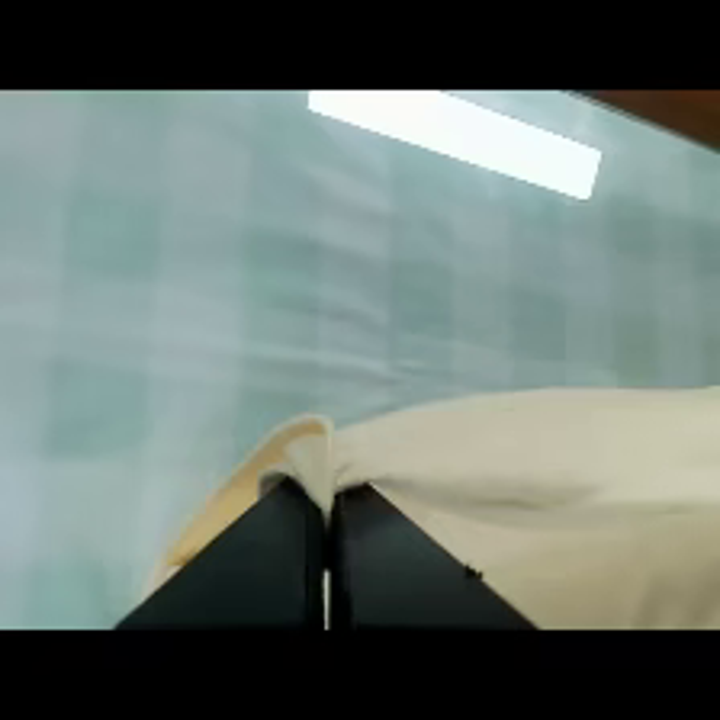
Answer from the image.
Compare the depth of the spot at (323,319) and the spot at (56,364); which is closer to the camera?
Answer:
The spot at (56,364)
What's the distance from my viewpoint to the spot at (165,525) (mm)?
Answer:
312 mm
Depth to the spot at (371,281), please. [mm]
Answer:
379 mm
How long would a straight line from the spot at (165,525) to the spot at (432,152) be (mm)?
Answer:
235 mm
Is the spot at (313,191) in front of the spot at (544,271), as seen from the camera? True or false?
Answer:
True
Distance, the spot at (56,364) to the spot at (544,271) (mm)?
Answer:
267 mm
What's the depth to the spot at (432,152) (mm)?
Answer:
408 mm
